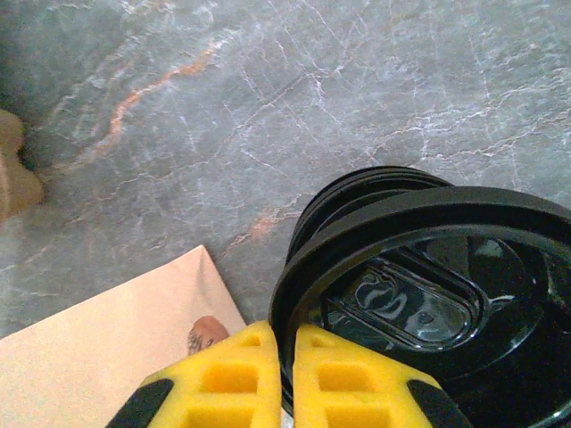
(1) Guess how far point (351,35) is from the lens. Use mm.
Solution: 176
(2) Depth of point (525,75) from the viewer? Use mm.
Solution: 159
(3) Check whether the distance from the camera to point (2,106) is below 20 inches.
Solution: Yes
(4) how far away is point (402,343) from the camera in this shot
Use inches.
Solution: 4.3
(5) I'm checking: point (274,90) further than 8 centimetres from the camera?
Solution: Yes
